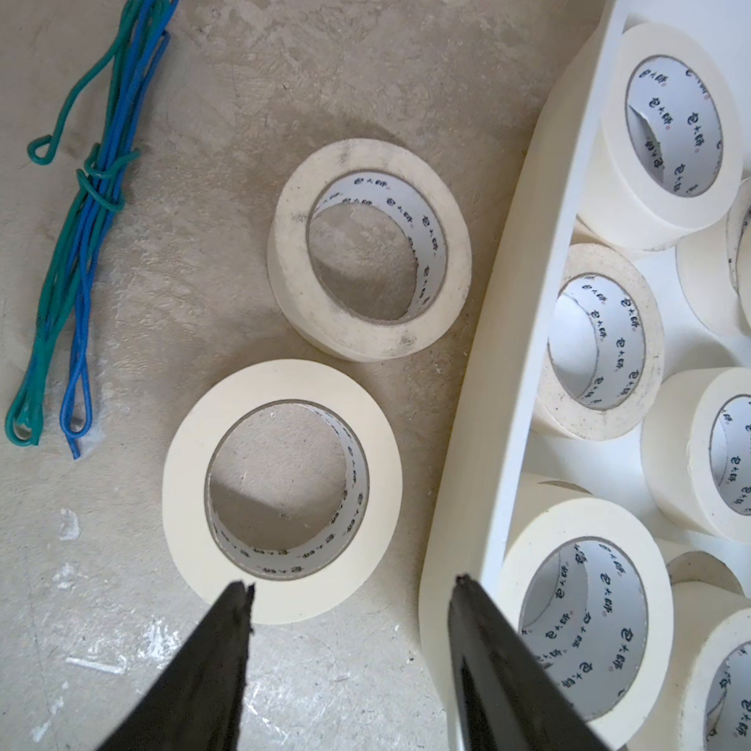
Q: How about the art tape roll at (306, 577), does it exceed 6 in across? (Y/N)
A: N
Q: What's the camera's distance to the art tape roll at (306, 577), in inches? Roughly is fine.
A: 8
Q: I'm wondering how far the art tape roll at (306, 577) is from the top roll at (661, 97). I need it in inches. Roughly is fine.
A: 14
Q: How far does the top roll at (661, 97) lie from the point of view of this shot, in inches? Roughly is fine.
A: 11
